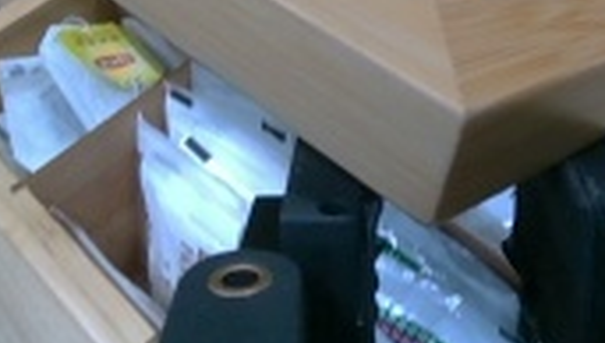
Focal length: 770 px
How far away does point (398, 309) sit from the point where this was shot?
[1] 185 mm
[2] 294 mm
1

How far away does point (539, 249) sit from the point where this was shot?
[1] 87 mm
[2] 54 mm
1

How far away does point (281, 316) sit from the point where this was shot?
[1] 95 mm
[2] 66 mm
2

